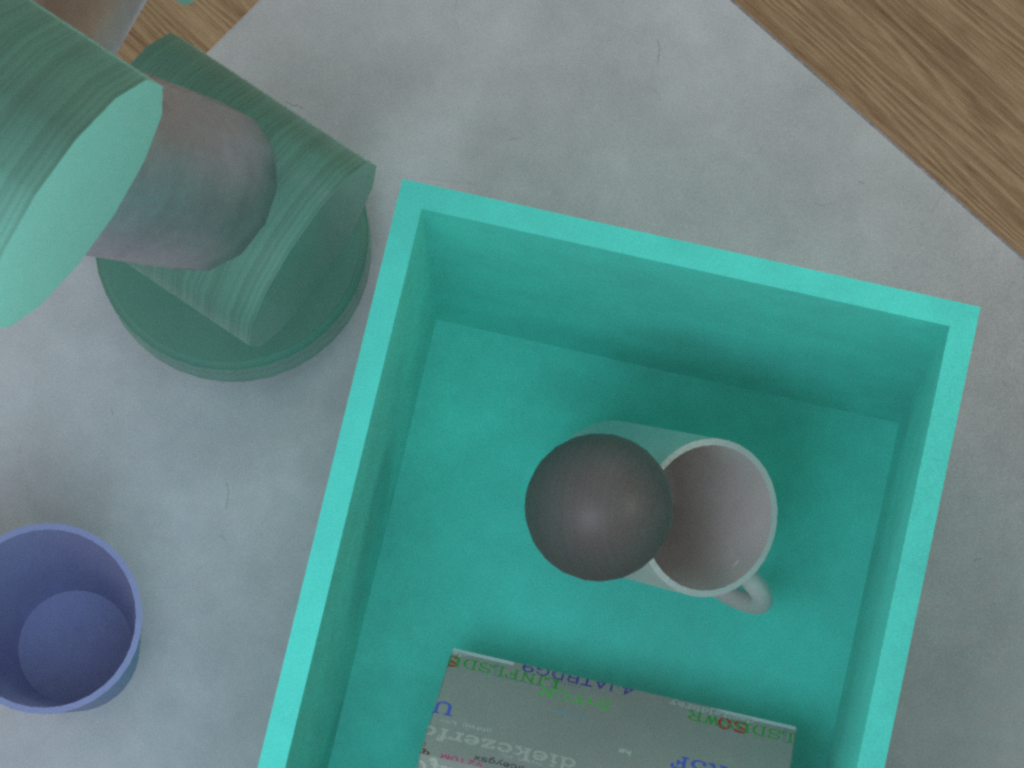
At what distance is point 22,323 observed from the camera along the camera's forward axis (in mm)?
1732

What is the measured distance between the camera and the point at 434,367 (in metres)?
1.722

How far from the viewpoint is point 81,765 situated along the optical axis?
168.6 centimetres

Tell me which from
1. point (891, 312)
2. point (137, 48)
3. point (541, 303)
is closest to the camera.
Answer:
point (891, 312)

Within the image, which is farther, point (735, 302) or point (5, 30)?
point (735, 302)

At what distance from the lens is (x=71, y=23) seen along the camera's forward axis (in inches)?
48.49

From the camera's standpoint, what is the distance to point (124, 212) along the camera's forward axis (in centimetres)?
134.1

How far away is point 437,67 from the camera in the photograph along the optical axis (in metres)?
1.758

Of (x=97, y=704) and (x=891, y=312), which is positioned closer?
(x=891, y=312)

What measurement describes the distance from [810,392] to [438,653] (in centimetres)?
22.4

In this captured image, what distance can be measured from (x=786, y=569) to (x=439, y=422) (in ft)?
0.614

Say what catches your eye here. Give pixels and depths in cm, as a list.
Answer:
- ball (599, 507): 151.5 cm

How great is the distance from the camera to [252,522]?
1.710m

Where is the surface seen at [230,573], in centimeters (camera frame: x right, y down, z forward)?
(-14.0, 9.4, 170.5)

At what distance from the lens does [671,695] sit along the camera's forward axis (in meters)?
1.687

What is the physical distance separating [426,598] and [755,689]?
0.551 feet

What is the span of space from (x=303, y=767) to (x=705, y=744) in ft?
0.644

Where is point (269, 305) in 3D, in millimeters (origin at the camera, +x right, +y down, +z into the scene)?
(-112, -36, 1595)
